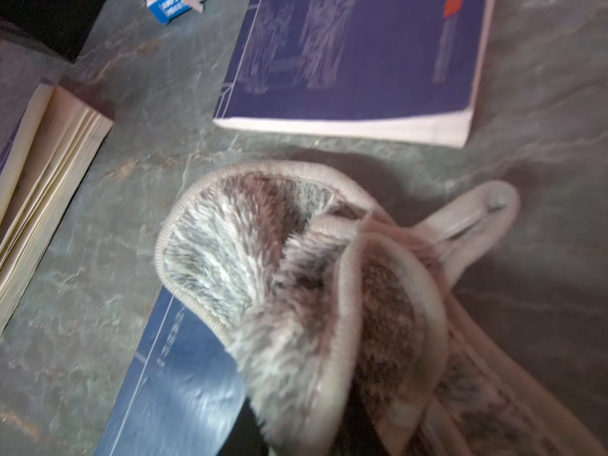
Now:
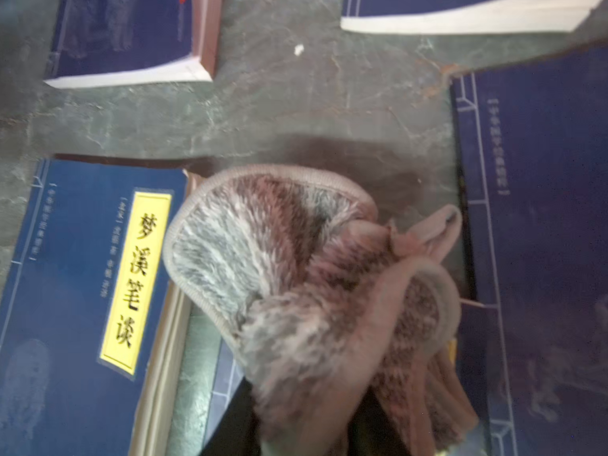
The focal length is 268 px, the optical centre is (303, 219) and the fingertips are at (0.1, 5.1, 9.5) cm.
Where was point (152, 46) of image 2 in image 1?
[378, 87]
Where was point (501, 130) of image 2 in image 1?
out of view
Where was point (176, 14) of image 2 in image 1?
[438, 36]
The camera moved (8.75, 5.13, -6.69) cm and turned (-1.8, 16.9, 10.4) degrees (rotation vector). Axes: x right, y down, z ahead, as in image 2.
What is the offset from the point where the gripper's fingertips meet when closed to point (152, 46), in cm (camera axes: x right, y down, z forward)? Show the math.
Same point in image 1: (378, 87)
Lens distortion: small
Corrected for the turn = (378, 87) rotated by (1.8, -16.9, -10.4) degrees = (273, 76)
Parallax in x = 273 - 152 = 121 px
Pixels from centre = 273 - 303 = -30 px
Depth = (focal length * move right - pixels from centre * move ahead) / parallax = (268 * 8.75 - (-30) * (-6.69)) / 121 = (2345 - 200.7) / 121 = 2144.3 / 121 = 17.7 cm
Right of the camera ≈ -10.0 cm
Down from the camera ≈ -10.7 cm
Offset = (right, down, depth) - fingertips = (-10.0, -10.7, 17.7) - (0.1, 5.1, 9.5) = (-10.1, -15.8, 8.2) cm
Between the fingers? no
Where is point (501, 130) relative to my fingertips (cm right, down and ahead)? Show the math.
Same point in image 1: out of view, so can't triangulate
Estimated depth ≈ 14.1 cm
Right of the camera ≈ 10.4 cm
Down from the camera ≈ -4.4 cm
Offset = (right, down, depth) - fingertips = (10.4, -4.4, 14.1) - (0.1, 5.1, 9.5) = (10.3, -9.5, 4.6) cm
Between the fingers? no
